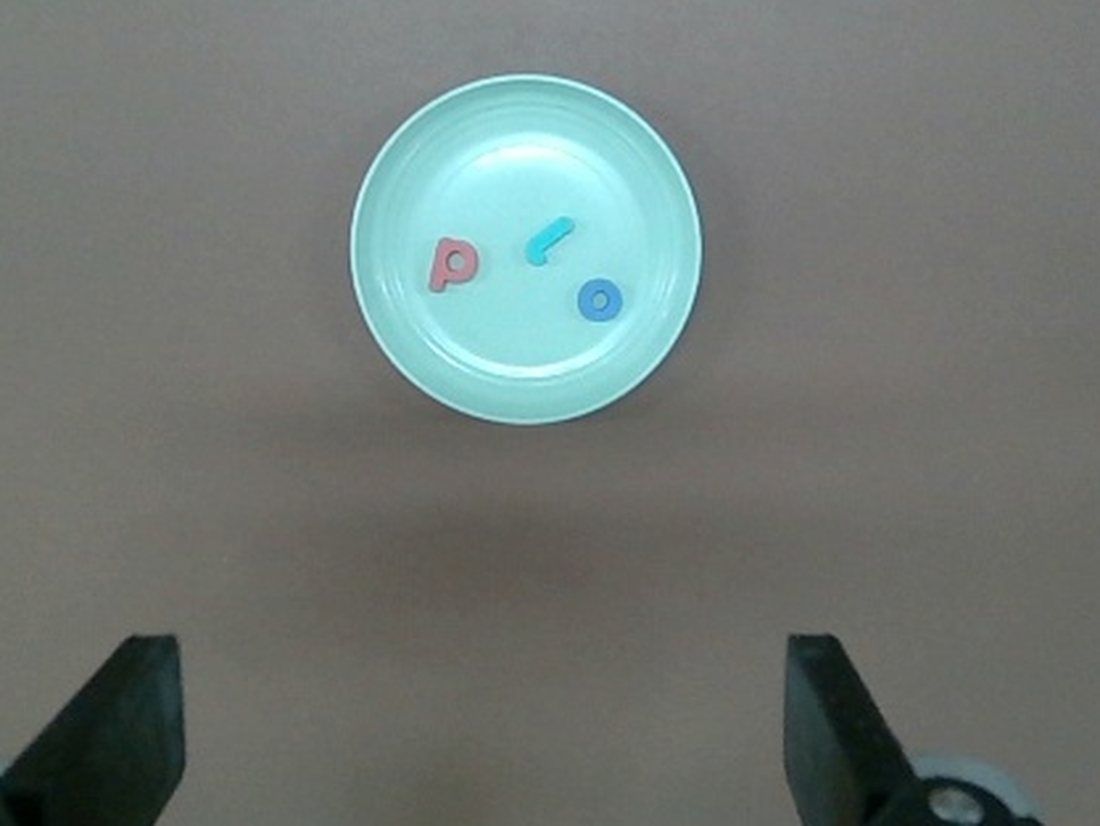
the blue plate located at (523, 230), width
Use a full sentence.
In reality, the blue plate located at (523, 230) is 196 millimeters wide.
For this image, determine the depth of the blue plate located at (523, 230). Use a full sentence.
The depth at the blue plate located at (523, 230) is 594 millimeters.
